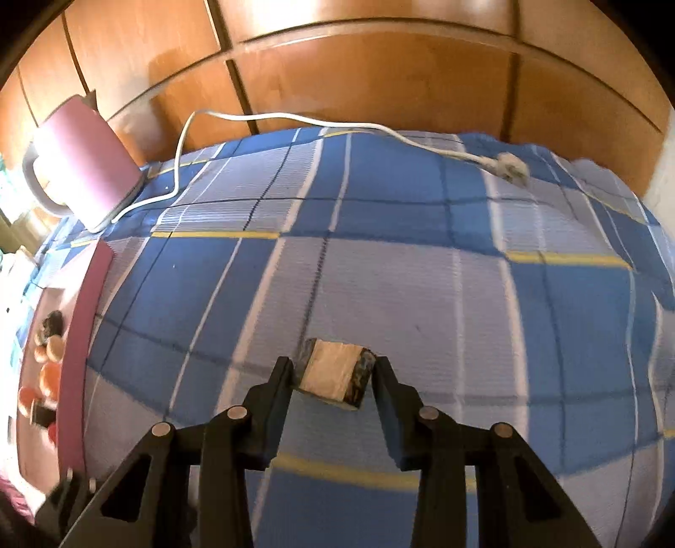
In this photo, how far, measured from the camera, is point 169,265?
20.3cm

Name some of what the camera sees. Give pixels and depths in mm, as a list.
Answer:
- plug (511, 167): 188 mm

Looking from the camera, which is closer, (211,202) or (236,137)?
(211,202)

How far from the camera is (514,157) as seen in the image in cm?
18.6

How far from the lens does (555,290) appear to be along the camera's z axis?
136 mm

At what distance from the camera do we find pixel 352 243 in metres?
0.184

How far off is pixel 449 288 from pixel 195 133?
458 mm

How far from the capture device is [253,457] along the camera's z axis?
2.45 inches

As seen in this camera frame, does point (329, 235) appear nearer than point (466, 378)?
No

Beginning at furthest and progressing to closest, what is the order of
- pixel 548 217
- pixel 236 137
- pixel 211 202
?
1. pixel 236 137
2. pixel 211 202
3. pixel 548 217

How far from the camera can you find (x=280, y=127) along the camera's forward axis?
32.0cm

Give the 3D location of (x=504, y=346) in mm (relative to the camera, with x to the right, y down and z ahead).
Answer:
(102, 31, 126)

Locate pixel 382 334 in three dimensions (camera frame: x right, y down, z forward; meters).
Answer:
(0.029, 0.023, 0.145)

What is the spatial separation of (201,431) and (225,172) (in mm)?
301

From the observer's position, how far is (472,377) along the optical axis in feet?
0.400

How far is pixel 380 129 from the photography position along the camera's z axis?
258mm

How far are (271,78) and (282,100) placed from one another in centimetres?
4.0

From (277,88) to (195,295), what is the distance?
306 mm
